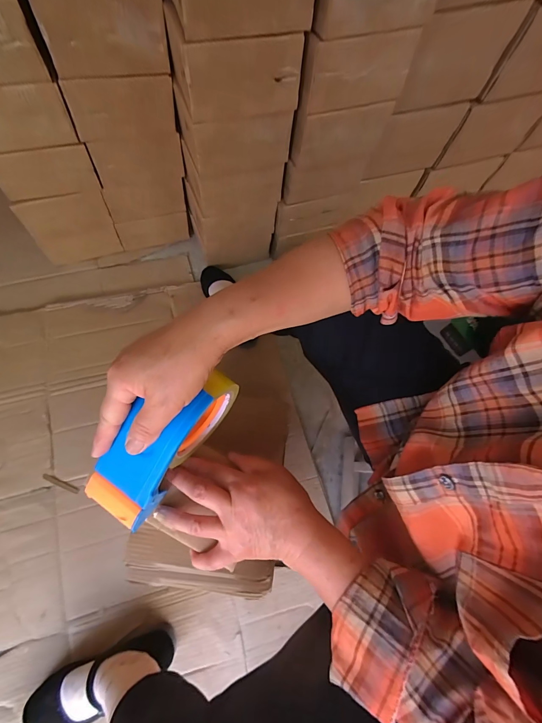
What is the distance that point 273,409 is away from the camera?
53.0 centimetres

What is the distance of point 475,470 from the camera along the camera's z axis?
0.227 meters

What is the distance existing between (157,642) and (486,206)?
0.743m

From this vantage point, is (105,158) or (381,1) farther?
(105,158)

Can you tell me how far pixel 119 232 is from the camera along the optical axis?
0.821 m

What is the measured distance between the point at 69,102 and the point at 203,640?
989 millimetres

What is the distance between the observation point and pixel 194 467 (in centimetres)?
32.9

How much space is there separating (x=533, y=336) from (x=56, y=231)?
0.916m

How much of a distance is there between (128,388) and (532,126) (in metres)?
1.289

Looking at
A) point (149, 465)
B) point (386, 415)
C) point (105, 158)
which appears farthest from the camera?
point (105, 158)

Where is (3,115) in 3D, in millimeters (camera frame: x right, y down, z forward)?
(-457, -417, 550)

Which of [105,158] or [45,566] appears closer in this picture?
[45,566]

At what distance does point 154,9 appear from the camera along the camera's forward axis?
0.515m

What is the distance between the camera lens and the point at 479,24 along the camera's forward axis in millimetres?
659

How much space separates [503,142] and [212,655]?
4.739 feet

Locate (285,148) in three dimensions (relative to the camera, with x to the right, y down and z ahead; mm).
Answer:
(29, -423, 656)

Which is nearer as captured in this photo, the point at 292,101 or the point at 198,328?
the point at 198,328

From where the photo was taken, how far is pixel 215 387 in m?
0.302

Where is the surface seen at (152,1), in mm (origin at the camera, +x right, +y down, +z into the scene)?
(-181, -546, 505)

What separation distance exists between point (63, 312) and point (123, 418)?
669 mm

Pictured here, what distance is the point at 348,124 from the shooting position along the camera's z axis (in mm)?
628

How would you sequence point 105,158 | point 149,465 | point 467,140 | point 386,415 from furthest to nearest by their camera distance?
point 467,140 → point 105,158 → point 386,415 → point 149,465

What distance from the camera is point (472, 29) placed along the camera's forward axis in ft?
2.164
